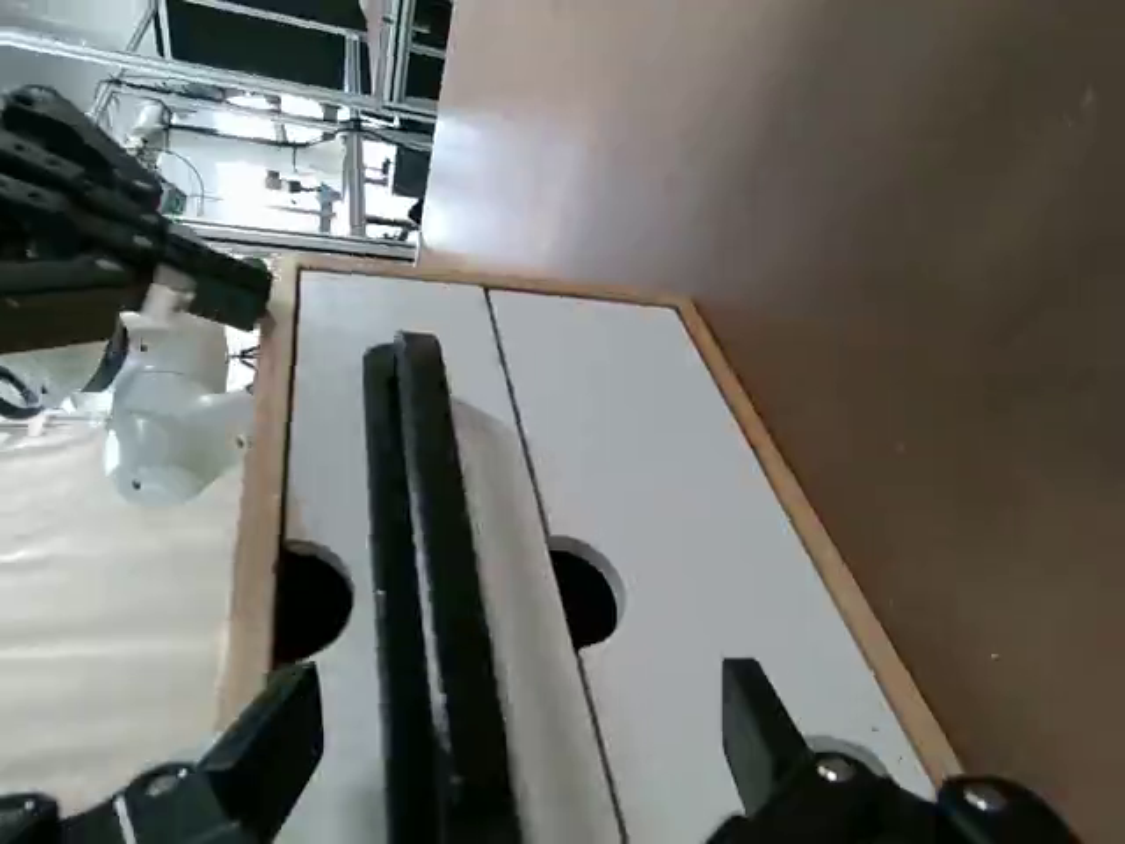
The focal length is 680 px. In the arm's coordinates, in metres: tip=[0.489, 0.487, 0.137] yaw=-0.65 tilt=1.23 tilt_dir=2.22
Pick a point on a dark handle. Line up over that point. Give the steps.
Dark handle: pixel (428, 581)
Going straight down, the gripper lands at: (527, 663)
Error right in the image ≈ -0.015 m
Error up in the image ≈ 0.018 m
Image right, in the arm's axes = (cos(yaw), sin(yaw)) = (cos(-0.65), sin(-0.65)) = (0.796, -0.605)
Image up, in the arm's axes = (-sin(yaw), cos(yaw)) = (0.605, 0.796)
Move = error right × image right + error up × image up = -0.015 × (0.796, -0.605) + 0.018 × (0.605, 0.796) = (-0.001, 0.023) m
New position = tip + move = (0.489, 0.487) + (-0.001, 0.023) = (0.488, 0.510) m
Length of the move = √((-0.001)² + 0.023²) = 0.023 m
Lined up already (within 0.02 m)? 0.023 ≥ 0.02, so no
